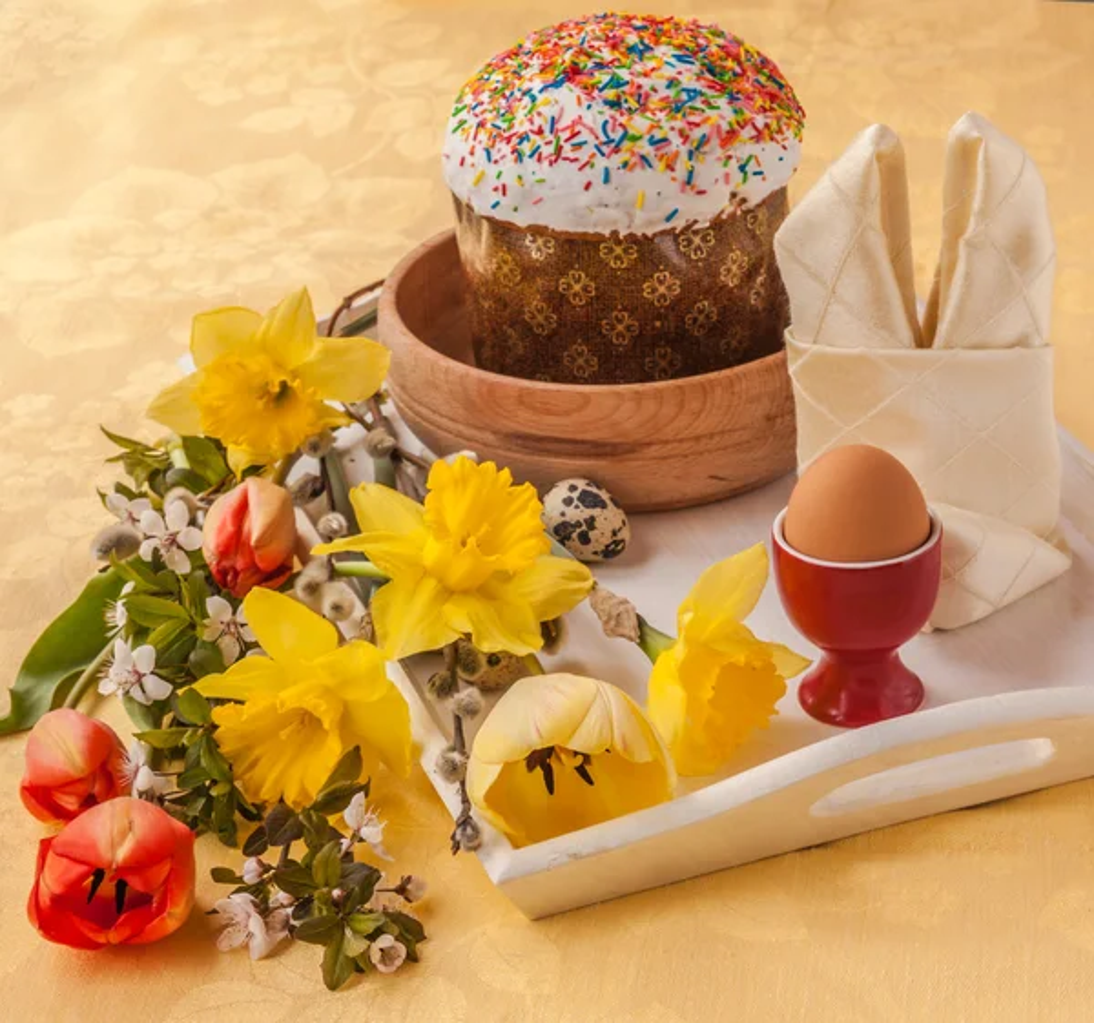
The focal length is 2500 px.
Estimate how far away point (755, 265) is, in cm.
91.4
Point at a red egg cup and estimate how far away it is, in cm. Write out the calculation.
Pixel: (859, 626)
Endpoints: (859, 726), (861, 562)
Span in the image = √((861 - 859)² + (726 - 562)²) = 164 px
Physical span ≈ 5.1 cm
Distance from the camera = focal length × physical span / span in the image = 2500 × 5.1 / 164 = 77.7 cm
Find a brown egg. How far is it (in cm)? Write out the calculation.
Pixel: (856, 507)
Endpoints: (786, 509), (925, 506)
Span in the image = √((925 - 786)² + (509 - 506)²) = 139 px
Physical span ≈ 4.2 cm
Distance from the camera = focal length × physical span / span in the image = 2500 × 4.2 / 139 = 75.5 cm
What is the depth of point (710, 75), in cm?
89.6
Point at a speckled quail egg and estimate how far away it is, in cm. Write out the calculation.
Pixel: (586, 520)
Endpoints: (551, 489), (622, 551)
Span in the image = √((622 - 551)² + (551 - 489)²) = 94 px
Physical span ≈ 3.3 cm
Distance from the camera = focal length × physical span / span in the image = 2500 × 3.3 / 94 = 87.8 cm
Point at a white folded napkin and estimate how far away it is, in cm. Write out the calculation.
Pixel: (936, 361)
Endpoints: (877, 124), (1001, 606)
Span in the image = √((1001 - 877)² + (606 - 124)²) = 498 px
Physical span ≈ 16.4 cm
Distance from the camera = focal length × physical span / span in the image = 2500 × 16.4 / 498 = 82.3 cm
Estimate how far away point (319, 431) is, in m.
0.889
